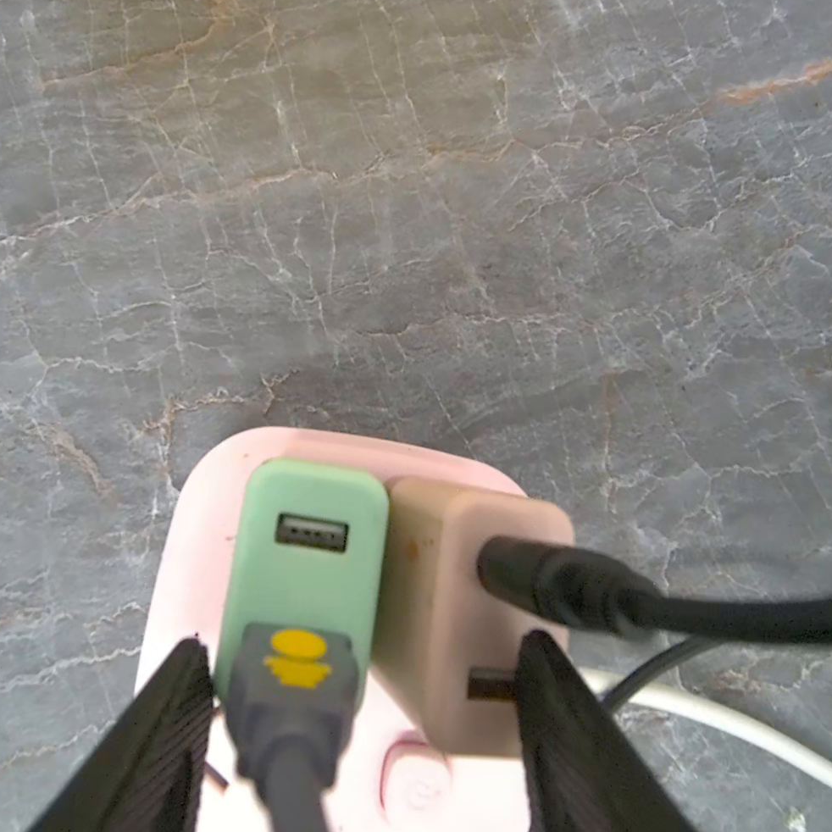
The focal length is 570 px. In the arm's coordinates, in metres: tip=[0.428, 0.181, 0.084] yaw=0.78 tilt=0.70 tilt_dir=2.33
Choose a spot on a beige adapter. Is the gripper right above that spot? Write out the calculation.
Beige adapter: at (445, 631)
Spot straight below the gripper: (356, 677)
Gap right in the image ≈ 0.013 m
Gap up in the image ≈ 0.010 m
Image right, in the arm's axes = (cos(yaw), sin(yaw)) = (cos(0.78), sin(0.78)) = (0.711, 0.703)
Image up, in the arm's axes = (-sin(yaw), cos(yaw)) = (-0.703, 0.711)
Move = gap right * image right + gap up * image up = 0.013 * (0.711, 0.703) + 0.010 * (-0.703, 0.711) = (0.002, 0.016) m
New position = tip + move = (0.428, 0.181) + (0.002, 0.016) = (0.430, 0.197) m
Distance to move = sqrt(0.002^2 + 0.016^2) = 0.016 m
Lined up (within 0.02 m)? 0.016 < 0.02, so yes
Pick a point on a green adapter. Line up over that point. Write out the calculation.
Green adapter: at (309, 550)
Spot straight below the gripper: (356, 677)
Gap right in the image ≈ -0.007 m
Gap up in the image ≈ 0.020 m
Image right, in the arm's axes = (cos(yaw), sin(yaw)) = (cos(0.78), sin(0.78)) = (0.711, 0.703)
Image up, in the arm's axes = (-sin(yaw), cos(yaw)) = (-0.703, 0.711)
Move = gap right * image right + gap up * image up = -0.007 * (0.711, 0.703) + 0.020 * (-0.703, 0.711) = (-0.019, 0.009) m
New position = tip + move = (0.428, 0.181) + (-0.019, 0.009) = (0.409, 0.190) m
Distance to move = sqrt((-0.019)^2 + 0.009^2) = 0.021 m
Lined up before moving (within 0.02 m)? 0.021 >= 0.02, so no
